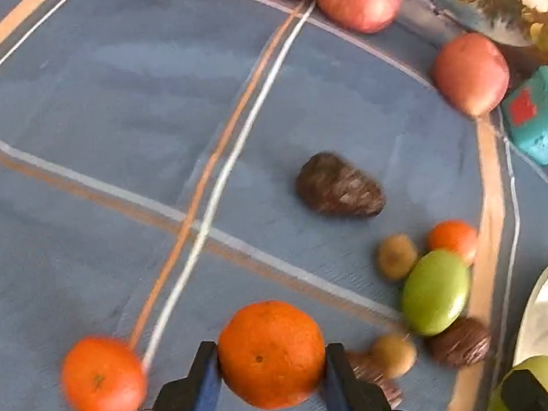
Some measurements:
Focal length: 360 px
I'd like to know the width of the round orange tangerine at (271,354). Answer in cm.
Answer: roughly 3.3 cm
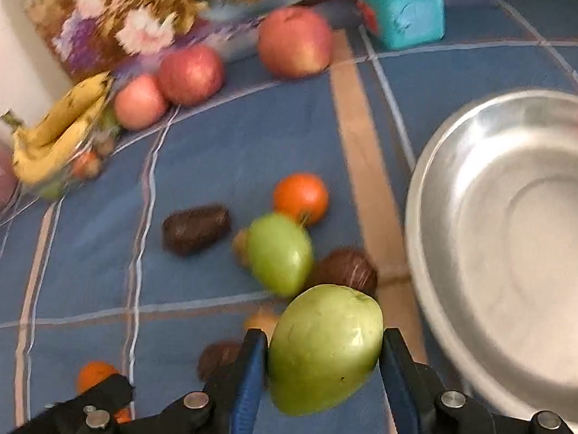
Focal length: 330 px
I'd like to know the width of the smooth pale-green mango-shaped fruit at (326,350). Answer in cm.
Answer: roughly 3.9 cm
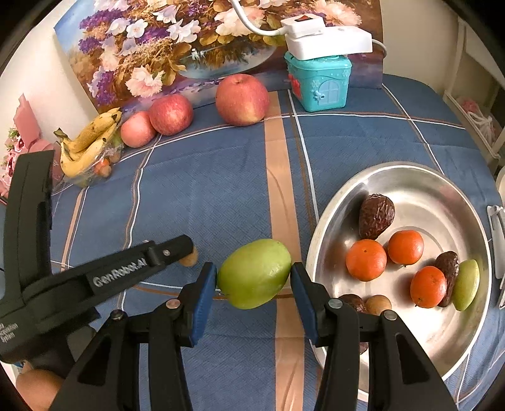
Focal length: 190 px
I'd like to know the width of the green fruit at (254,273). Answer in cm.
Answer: roughly 4.8 cm
